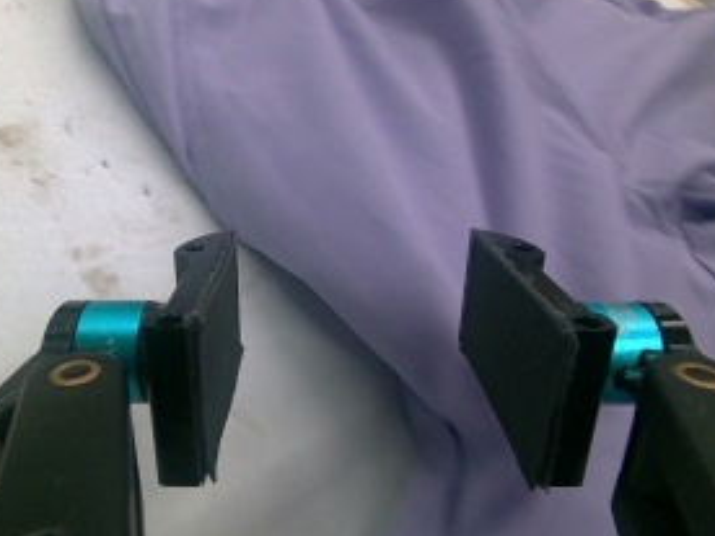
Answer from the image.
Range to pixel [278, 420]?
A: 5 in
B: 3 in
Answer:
A
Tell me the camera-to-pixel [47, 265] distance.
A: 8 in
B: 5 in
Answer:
B
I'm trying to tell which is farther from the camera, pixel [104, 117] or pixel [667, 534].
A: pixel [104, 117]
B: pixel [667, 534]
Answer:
A
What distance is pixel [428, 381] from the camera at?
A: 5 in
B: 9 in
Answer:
A
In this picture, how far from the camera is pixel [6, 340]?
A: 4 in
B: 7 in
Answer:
A
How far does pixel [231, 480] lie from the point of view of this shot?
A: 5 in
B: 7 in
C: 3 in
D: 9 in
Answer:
A
